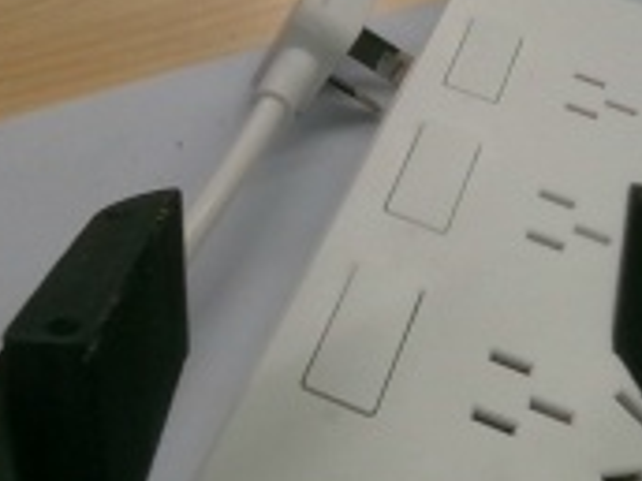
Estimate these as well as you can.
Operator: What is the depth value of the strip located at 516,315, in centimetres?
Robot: 15.7 centimetres
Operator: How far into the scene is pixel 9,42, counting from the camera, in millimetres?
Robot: 254 millimetres
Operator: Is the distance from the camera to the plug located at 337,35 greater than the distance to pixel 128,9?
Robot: no
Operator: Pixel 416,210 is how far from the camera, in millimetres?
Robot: 170 millimetres
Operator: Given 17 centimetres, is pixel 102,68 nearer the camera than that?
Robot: no
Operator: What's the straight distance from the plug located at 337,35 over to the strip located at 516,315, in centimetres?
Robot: 8.2 centimetres
